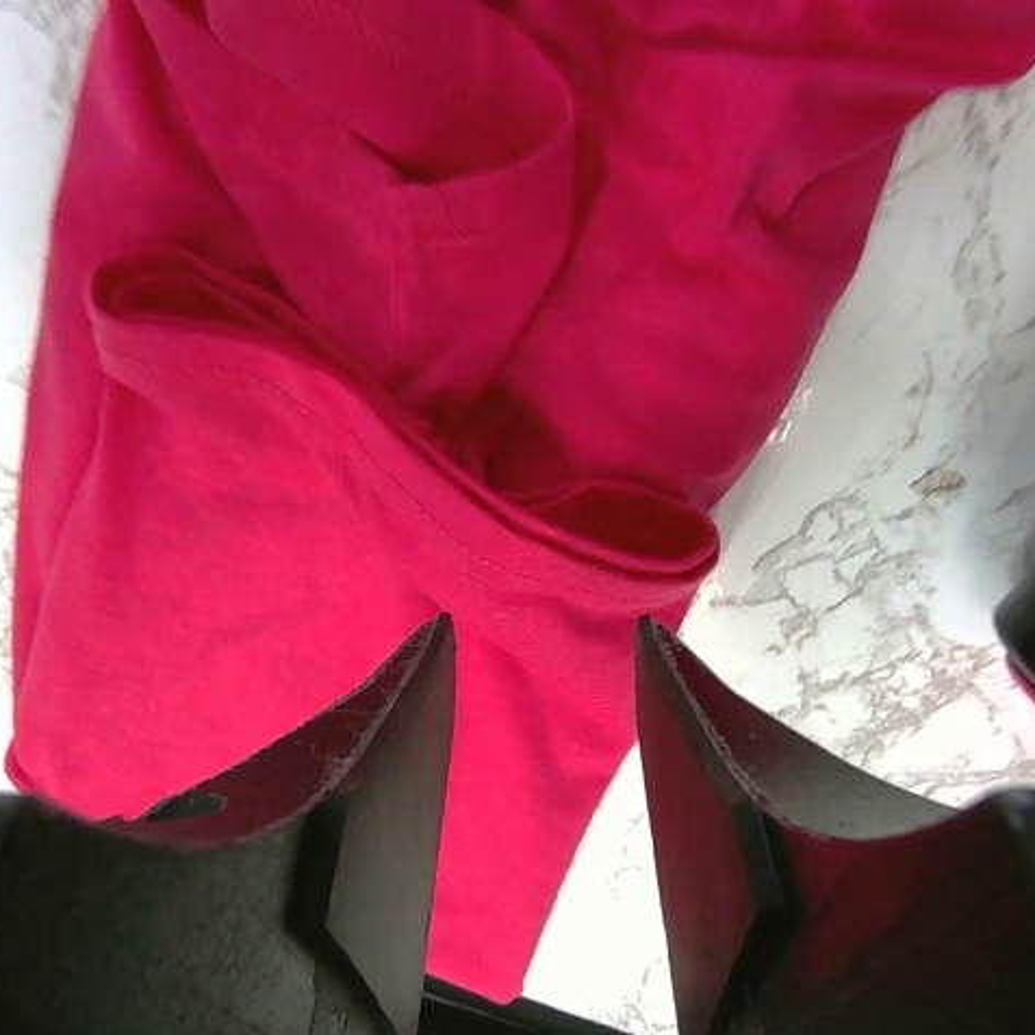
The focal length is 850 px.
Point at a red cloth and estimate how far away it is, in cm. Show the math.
Location: (439, 294)
Endpoints: (62, 180), (729, 480)
Apparent size = √((729 - 62)² + (480 - 180)²) = 731 px
Real size ≈ 18.3 cm
Distance = focal length · real size / apparent size = 850 · 18.3 / 731 = 21.3 cm
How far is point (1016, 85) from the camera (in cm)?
18.8
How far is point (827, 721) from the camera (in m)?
0.25
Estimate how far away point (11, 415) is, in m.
0.26
